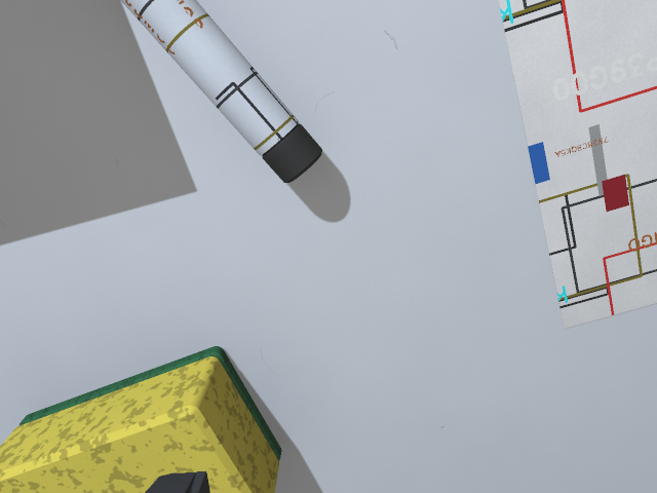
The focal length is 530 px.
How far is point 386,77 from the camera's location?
0.164 metres

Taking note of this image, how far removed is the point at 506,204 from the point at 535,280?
3.2 cm

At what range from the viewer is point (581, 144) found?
168mm

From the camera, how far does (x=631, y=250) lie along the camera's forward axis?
18.1 cm

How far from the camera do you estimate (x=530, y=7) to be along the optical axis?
15.4cm

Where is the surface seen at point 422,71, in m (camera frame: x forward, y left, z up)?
(0.163, -0.029, 0.054)

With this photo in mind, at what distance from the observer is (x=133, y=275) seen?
193 millimetres

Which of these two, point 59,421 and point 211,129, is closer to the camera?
point 211,129

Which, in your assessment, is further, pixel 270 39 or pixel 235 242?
pixel 235 242

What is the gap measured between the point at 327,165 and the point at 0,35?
104mm

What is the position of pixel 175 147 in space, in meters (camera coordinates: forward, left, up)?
(0.175, 0.049, 0.032)

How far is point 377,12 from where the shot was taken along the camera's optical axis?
0.516 ft

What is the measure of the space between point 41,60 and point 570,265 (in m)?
0.185

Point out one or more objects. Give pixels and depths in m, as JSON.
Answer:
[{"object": "marker", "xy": [229, 83], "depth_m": 0.152}, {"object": "sponge", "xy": [142, 435], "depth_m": 0.172}]

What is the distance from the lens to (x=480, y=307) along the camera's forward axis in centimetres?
19.2

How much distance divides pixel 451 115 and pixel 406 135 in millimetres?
16

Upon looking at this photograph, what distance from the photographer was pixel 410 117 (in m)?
0.168
